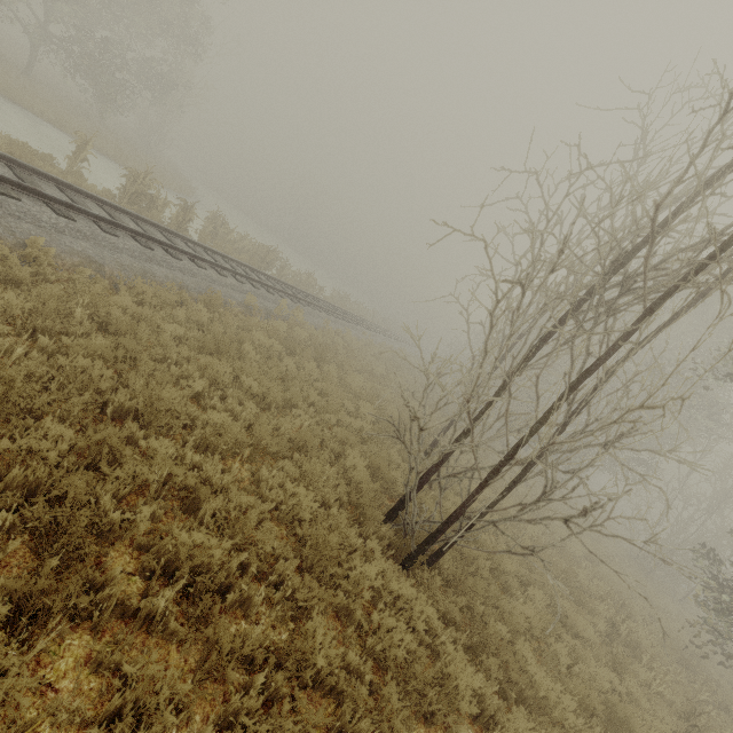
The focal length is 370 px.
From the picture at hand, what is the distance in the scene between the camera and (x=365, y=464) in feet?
25.2

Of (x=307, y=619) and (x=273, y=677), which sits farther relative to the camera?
(x=307, y=619)

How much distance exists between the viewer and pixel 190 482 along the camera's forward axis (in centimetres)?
430

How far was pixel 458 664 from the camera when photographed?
4.45m

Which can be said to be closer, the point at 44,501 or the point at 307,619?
the point at 44,501

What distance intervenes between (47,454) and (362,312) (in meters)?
33.6

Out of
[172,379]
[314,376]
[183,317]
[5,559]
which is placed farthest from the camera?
[314,376]

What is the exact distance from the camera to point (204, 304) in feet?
32.5

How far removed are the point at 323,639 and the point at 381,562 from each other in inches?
74.2

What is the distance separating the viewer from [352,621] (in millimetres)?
4605

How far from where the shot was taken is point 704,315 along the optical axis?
68.7ft

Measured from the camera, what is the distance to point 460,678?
14.3 feet

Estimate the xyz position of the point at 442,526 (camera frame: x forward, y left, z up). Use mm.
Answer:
(5828, -1211, -2541)

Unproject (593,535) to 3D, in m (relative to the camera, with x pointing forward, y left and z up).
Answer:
(18.72, -11.61, -8.63)

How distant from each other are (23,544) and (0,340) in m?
2.69

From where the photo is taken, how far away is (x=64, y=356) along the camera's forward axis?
4.95 m

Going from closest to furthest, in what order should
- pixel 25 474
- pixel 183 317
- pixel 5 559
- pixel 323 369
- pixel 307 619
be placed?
pixel 5 559
pixel 25 474
pixel 307 619
pixel 183 317
pixel 323 369

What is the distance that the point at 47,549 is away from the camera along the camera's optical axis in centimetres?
308

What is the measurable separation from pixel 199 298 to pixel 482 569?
30.7ft

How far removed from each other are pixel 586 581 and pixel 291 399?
1050 cm

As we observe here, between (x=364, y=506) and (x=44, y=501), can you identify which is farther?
(x=364, y=506)

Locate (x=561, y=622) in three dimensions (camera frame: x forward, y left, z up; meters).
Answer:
(8.41, -4.48, -5.87)

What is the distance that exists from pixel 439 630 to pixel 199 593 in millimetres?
3155
